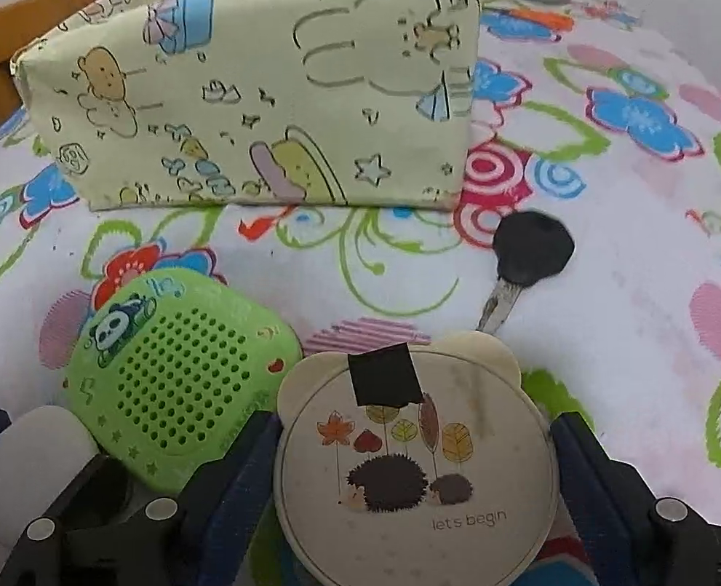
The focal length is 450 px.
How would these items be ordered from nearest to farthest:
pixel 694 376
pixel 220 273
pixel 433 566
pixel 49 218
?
pixel 433 566, pixel 694 376, pixel 220 273, pixel 49 218

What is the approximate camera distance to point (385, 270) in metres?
0.166

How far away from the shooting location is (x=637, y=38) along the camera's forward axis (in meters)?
0.327

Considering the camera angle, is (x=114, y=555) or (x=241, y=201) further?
(x=241, y=201)

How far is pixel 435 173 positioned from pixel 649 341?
10.1 centimetres

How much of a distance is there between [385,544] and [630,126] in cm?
25.6

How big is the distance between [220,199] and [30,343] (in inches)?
4.42

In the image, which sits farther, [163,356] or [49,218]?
[49,218]

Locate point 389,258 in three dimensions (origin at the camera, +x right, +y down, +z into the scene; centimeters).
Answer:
(1.1, -1.3, 16.9)

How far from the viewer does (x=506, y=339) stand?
14.3cm

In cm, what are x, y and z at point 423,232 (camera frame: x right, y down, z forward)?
(2.5, -2.4, 17.6)

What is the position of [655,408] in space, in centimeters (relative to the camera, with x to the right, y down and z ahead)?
(9.5, 3.8, 12.0)

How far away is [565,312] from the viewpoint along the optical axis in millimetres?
147

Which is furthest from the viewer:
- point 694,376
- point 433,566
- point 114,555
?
point 694,376

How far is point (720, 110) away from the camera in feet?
0.793

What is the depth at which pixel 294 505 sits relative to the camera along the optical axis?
0.339 ft

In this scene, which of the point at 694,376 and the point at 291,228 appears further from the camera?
the point at 291,228

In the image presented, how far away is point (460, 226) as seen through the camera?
17.8 cm

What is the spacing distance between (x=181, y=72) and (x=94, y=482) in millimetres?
135

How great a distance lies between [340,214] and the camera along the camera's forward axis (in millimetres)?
186

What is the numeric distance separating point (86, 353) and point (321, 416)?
100mm

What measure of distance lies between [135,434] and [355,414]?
73 mm

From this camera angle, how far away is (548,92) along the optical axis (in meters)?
0.245
